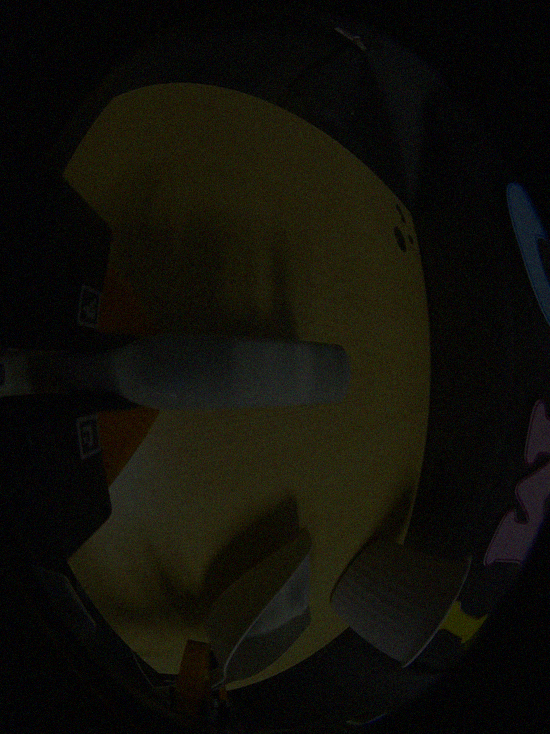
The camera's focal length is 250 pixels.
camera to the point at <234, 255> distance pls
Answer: 188 millimeters.
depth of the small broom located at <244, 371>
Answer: 115 millimeters.
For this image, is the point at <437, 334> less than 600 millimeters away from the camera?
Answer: Yes.
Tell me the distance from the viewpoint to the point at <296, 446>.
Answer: 226 millimeters.
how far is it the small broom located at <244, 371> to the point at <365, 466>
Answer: 271 millimeters.
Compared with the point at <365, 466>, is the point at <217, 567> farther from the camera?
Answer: No.
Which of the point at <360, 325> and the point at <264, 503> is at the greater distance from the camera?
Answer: The point at <360, 325>.
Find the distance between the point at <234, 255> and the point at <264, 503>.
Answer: 225 millimeters.
